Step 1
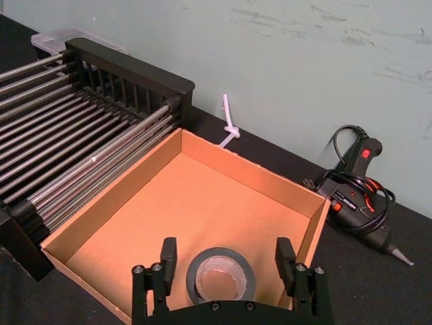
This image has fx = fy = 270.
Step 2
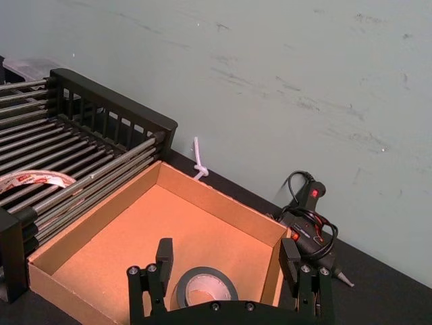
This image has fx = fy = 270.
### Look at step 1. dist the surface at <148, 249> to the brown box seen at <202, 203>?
81 mm

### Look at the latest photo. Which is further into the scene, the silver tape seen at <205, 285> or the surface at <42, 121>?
the surface at <42, 121>

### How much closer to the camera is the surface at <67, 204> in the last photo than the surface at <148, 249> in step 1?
37 mm

